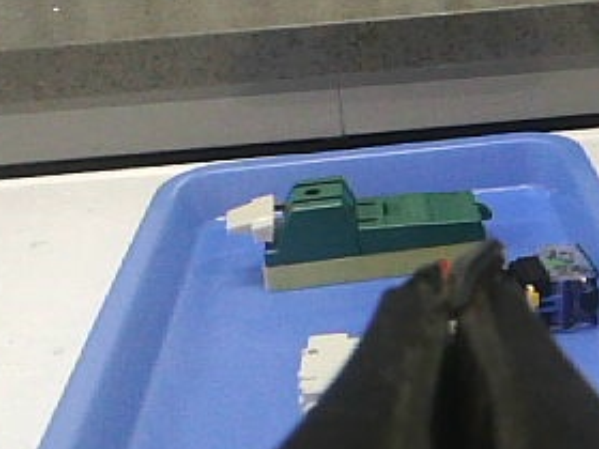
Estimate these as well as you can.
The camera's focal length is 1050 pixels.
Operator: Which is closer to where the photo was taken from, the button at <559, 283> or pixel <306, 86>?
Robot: the button at <559, 283>
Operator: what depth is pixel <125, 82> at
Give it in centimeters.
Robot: about 74.2 cm
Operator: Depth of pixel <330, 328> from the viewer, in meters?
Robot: about 0.533 m
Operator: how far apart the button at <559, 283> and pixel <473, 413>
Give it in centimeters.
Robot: about 40.2 cm
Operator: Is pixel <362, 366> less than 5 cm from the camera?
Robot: no
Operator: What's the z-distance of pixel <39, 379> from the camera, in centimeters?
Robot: about 53.7 cm
